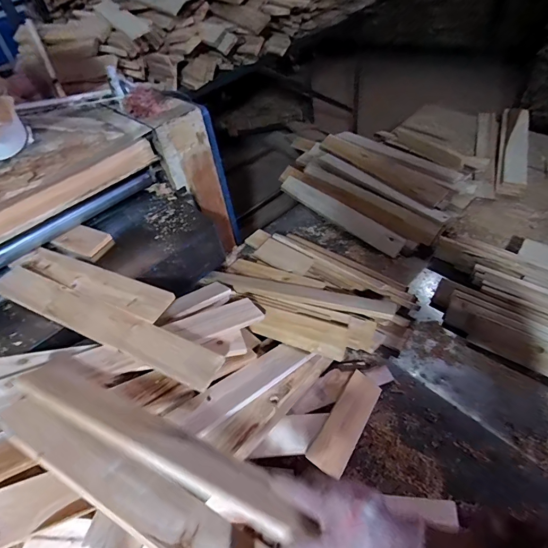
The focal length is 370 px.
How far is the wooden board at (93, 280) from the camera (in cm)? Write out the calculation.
Endpoints: (28, 254), (165, 311)
True span ~ 30.2 cm
Span in the image = sqrt((165 - 28)**2 + (311 - 254)**2) = 148 px
Distance from the camera = focal length * true span / span in the image = 370 * 30.2 / 148 = 75.5 cm
